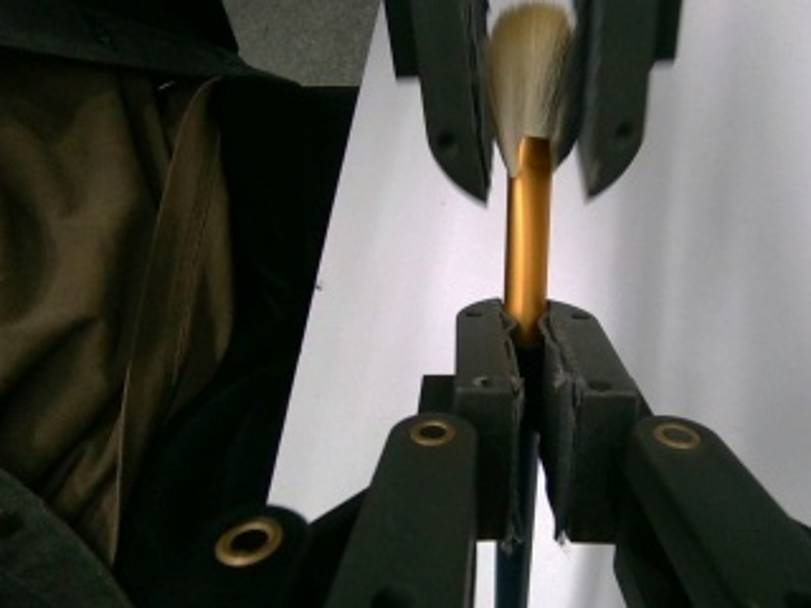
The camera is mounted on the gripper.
How long is the brush handle, as best you can tell? Tell me briefly. close to 3.6 cm
The brush handle — depth? Tell me briefly. Depth: 9.4 cm.
